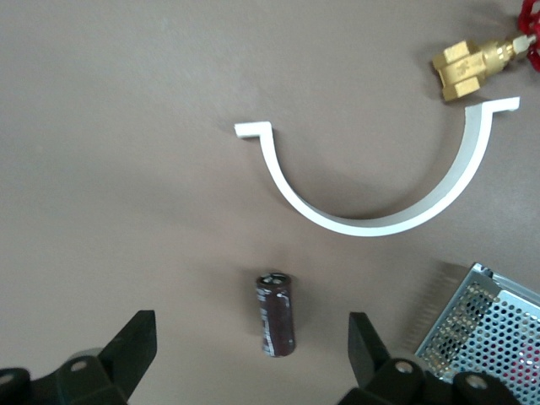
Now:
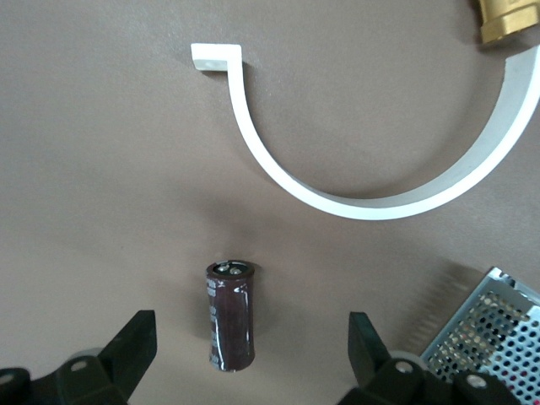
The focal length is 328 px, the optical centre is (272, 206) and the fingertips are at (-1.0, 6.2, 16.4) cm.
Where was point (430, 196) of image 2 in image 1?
[418, 214]
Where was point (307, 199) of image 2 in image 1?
[326, 225]
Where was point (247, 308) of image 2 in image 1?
[288, 309]
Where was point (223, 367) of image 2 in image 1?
[273, 354]
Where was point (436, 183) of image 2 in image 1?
[422, 204]
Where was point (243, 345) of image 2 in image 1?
[287, 336]
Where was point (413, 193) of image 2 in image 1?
[405, 213]
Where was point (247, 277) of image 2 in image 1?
[286, 285]
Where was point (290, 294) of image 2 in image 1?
[320, 295]
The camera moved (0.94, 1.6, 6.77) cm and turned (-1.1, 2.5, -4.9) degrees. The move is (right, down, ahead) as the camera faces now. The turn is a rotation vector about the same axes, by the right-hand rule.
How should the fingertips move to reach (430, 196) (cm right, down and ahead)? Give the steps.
In image 1: (418, 214)
Lens distortion: small
With the camera's turn undone = (418, 214) rotated by (1.1, -2.5, 4.9) degrees = (400, 219)
Shift in x = 400 - 430 = -30 px
Pixels from centre = 400 - 272 = 128 px
Depth = (focal length * move right - pixels from centre * move ahead) / shift = (328 * 0.94 - 128 * 6.77) / (-30) = (308.32 - 866.56) / (-30) = -558.24 / (-30) = 18.6 cm
Right of the camera = (x - centre x) * depth / focal length = (430 - 272) * 18.6 / 328 = 9.0 cm
Down from the camera = (y - centre y) * depth / focal length = (196 - 206) * 18.6 / 328 = -0.6 cm
From the fingertips = (right, down, depth) - fingertips = (9.0, -0.6, 18.6) - (-1.0, 6.2, 16.4) = (10.0, -6.8, 2.2) cm
Is that point where the fingertips would close? no
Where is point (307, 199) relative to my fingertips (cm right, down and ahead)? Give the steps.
In image 1: (326, 225)
Lens distortion: small
With the camera's turn undone = (326, 225) rotated by (1.1, -2.5, 4.9) degrees = (310, 222)
Shift in y = 222 - 199 = 23 px
Pixels from centre = 222 - 206 = 16 px
Depth = (focal length * move down - pixels from centre * move ahead) / shift = (328 * 1.6 - 16 * 6.77) / 23 = (524.8 - 108.32) / 23 = 416.48 / 23 = 18.1 cm
Right of the camera = (x - centre x) * depth / focal length = (307 - 272) * 18.1 / 328 = 1.9 cm
Down from the camera = (y - centre y) * depth / focal length = (199 - 206) * 18.1 / 328 = -0.4 cm
From the fingertips = (right, down, depth) - fingertips = (1.9, -0.4, 18.1) - (-1.0, 6.2, 16.4) = (2.9, -6.6, 1.7) cm
Is that point where the fingertips would close? no
